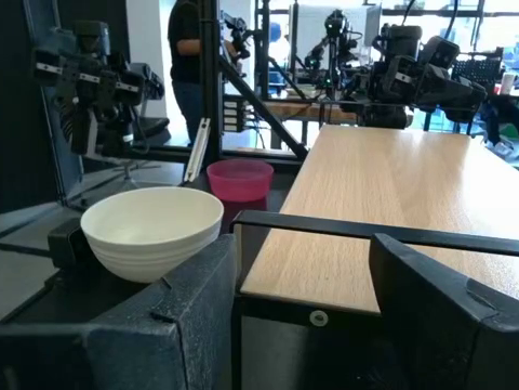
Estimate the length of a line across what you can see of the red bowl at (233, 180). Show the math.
Physical span ≈ 11.8 cm
Edges: (209, 180), (270, 180)
Apparent span = 270 - 209 = 61 px
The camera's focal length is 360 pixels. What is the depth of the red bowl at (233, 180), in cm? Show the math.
Distance = focal length · physical span / apparent span = 360 · 11.8 / 61 = 69.6 cm
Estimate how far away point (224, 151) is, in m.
0.944
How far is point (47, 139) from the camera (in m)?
2.256
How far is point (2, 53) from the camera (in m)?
2.008
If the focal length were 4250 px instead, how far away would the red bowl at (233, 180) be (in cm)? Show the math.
Distance = focal length · physical span / apparent span = 4250 · 11.8 / 61 = 822.1 cm
